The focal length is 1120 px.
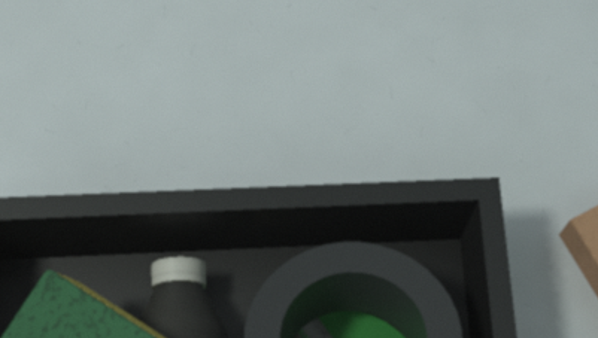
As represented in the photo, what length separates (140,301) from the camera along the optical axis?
654 mm

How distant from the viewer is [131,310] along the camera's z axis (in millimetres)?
653

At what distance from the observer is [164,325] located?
0.597 metres

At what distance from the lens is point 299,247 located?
66.7 cm

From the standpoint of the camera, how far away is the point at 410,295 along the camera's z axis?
0.584 metres

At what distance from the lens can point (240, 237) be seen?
2.115 feet
